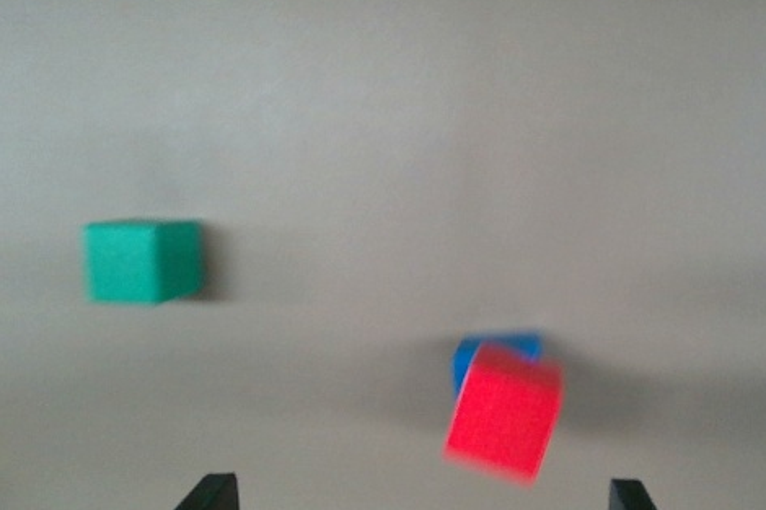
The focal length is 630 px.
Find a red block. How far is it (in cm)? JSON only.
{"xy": [504, 411], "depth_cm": 31.7}
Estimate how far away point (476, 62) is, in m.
0.39
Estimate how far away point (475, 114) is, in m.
0.40
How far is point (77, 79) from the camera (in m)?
0.43
